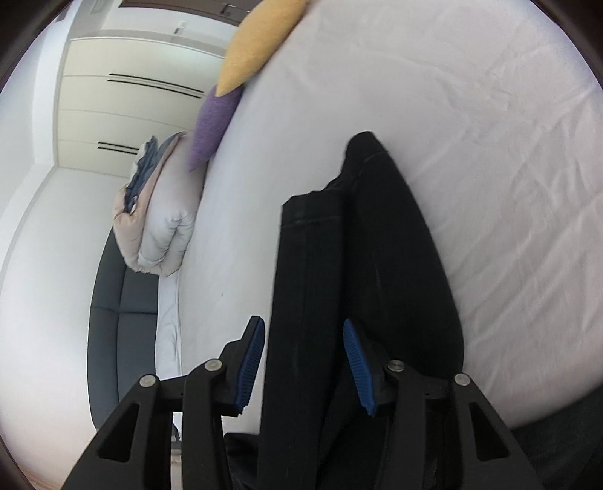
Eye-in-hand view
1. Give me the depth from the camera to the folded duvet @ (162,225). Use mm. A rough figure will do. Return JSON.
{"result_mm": 819}
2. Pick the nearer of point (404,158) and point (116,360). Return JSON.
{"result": "point (404,158)"}
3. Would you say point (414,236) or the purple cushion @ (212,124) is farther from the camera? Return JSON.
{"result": "purple cushion @ (212,124)"}
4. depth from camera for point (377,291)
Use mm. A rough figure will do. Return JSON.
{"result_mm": 124}
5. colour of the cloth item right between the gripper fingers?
black
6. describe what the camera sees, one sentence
A gripper with blue-tipped fingers is over a black cloth item on a white-sheeted bed, with yellow and purple cushions, folded bedding and pale cabinets in the background.
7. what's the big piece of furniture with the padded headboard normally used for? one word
sleeping
